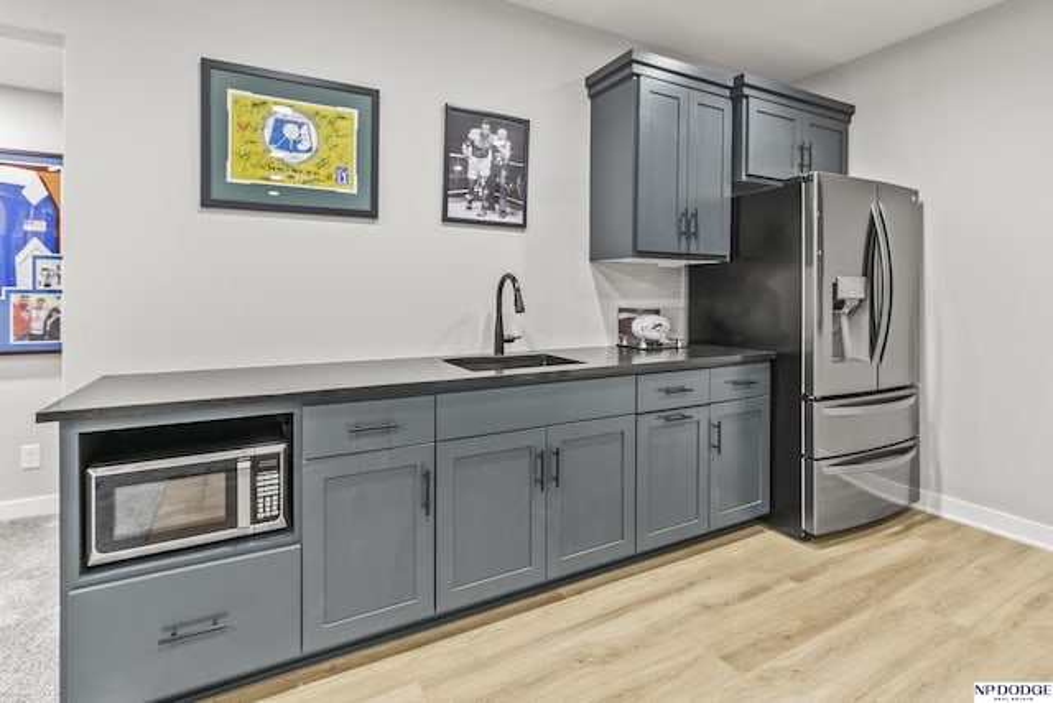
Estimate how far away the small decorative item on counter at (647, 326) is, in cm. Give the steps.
Edges: (617, 344), (685, 344)
Physical size ≈ 37.3 cm
Size in the image = 685 - 617 = 68 px
Focal length ≈ 560 px
Distance from the camera = focal length · physical size / size in the image = 560 · 37.3 / 68 = 307.2 cm
